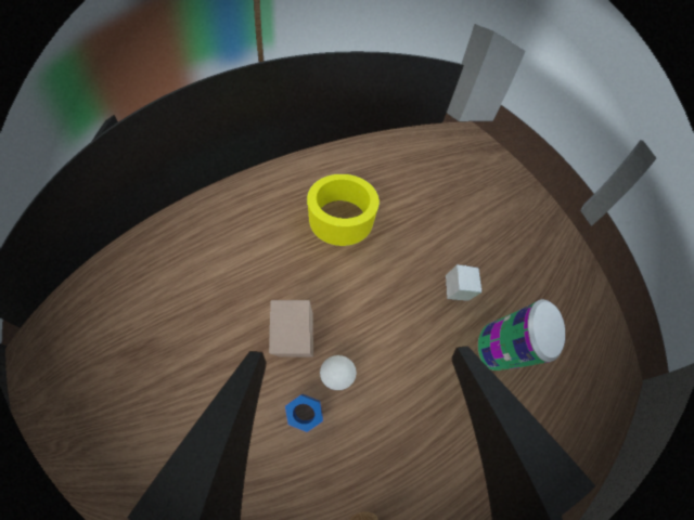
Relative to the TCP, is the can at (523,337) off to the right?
yep
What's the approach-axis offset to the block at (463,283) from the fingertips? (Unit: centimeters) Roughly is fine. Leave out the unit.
15
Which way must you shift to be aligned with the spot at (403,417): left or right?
right
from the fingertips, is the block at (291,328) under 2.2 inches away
nope
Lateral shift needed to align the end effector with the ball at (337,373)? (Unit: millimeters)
left by 17
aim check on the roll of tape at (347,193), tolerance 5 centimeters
yep
